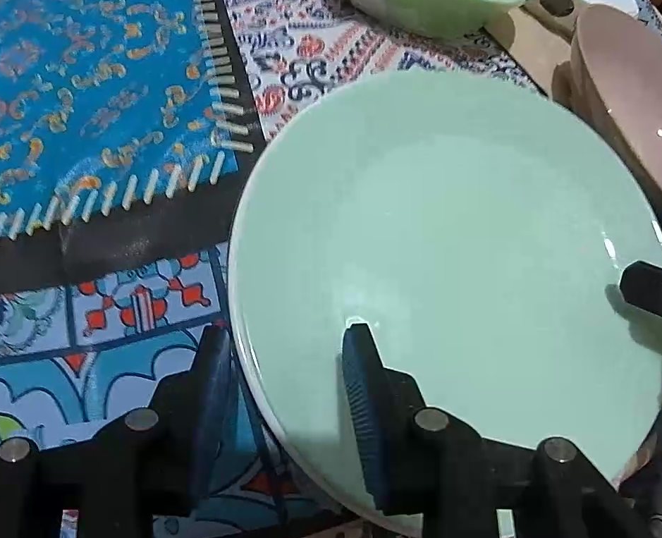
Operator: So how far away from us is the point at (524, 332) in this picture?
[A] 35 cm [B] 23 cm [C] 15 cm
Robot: C
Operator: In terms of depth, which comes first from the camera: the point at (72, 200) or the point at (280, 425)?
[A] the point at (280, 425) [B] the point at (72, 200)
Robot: A
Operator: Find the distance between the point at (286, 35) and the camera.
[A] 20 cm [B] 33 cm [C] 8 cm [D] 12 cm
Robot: A
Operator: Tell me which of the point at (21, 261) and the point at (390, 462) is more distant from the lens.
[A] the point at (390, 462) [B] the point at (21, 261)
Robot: B
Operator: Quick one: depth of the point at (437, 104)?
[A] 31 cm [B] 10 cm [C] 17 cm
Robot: C
